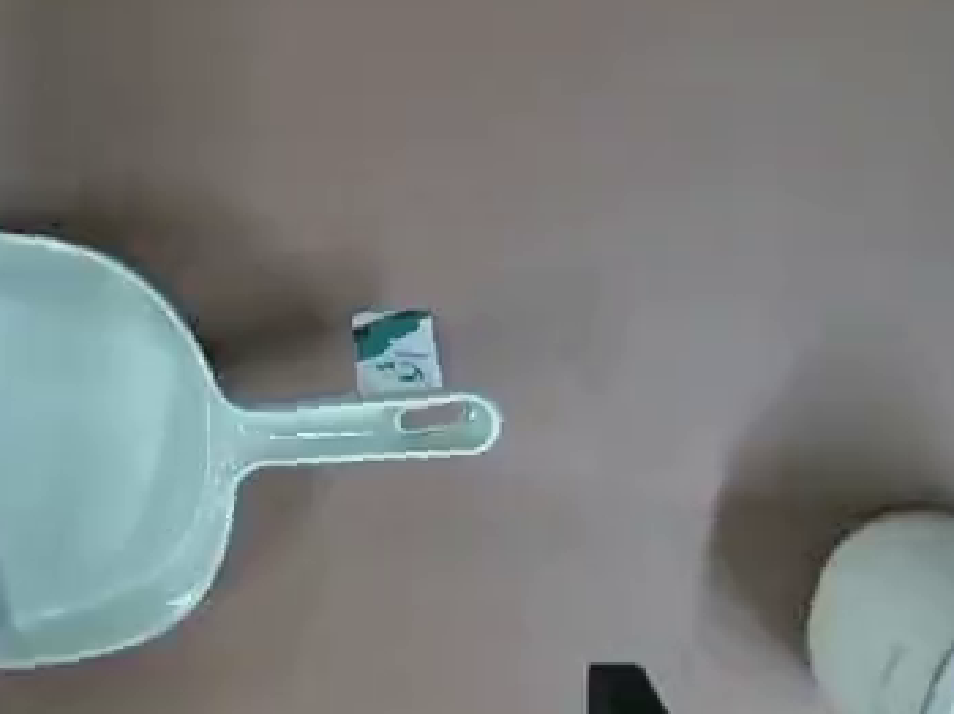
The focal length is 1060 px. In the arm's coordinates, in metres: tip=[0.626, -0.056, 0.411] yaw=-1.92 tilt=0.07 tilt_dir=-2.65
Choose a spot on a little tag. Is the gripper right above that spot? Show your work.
Little tag: pixel (391, 350)
Where the gripper would land: (289, 283)
Error right in the picture ≈ 0.051 m
Error up in the picture ≈ -0.032 m
Picture right, in the arm's axes = (cos(yaw), sin(yaw)) = (cos(-1.92), sin(-1.92)) = (-0.342, -0.940)
Picture up, in the arm's axes = (-sin(yaw), cos(yaw)) = (0.940, -0.342)
Move = error right * picture right + error up * picture up = 0.051 * (-0.342, -0.940) + (-0.032) * (0.940, -0.342) = (-0.048, -0.037) m
New position = tip + move = (0.626, -0.056) + (-0.048, -0.037) = (0.578, -0.093) m
Length of the move = sqrt((-0.048)^2 + (-0.037)^2) = 0.061 m
Lined up (within 0.02 m)? 0.061 >= 0.02, so no
